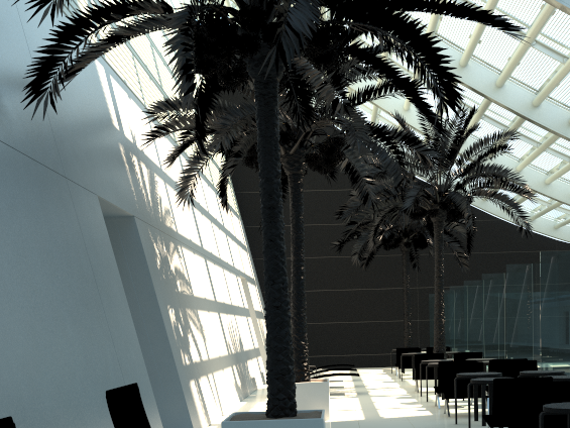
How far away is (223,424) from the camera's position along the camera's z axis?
8431 mm

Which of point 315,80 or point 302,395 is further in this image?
point 302,395

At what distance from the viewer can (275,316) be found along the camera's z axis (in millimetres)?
9067

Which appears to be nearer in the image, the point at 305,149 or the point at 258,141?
the point at 258,141

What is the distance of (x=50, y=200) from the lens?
918 cm

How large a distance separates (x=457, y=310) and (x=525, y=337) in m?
8.55

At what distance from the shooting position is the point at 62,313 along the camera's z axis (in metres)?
8.31

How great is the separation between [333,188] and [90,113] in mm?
22190

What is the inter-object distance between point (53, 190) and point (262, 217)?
2111 mm

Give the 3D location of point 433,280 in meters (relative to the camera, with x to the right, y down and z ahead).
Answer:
(5.60, 2.41, 33.48)

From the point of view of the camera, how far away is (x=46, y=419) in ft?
23.0

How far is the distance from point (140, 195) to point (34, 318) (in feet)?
22.4

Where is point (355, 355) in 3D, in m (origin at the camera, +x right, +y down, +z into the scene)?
(2.65, 5.27, 33.29)

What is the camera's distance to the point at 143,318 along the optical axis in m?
13.0

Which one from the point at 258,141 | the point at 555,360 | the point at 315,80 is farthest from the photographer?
the point at 555,360

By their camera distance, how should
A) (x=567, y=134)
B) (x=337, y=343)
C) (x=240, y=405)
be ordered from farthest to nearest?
(x=337, y=343) > (x=567, y=134) > (x=240, y=405)

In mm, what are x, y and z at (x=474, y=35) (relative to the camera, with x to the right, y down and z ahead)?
(3968, -3611, 19462)

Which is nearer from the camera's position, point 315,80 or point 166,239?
point 315,80

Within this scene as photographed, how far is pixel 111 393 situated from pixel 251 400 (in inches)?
539

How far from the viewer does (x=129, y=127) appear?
15104 mm

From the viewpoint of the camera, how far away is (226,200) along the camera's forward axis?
16653mm

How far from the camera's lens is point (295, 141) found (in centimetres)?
1553

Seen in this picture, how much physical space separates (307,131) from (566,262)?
4.70 m
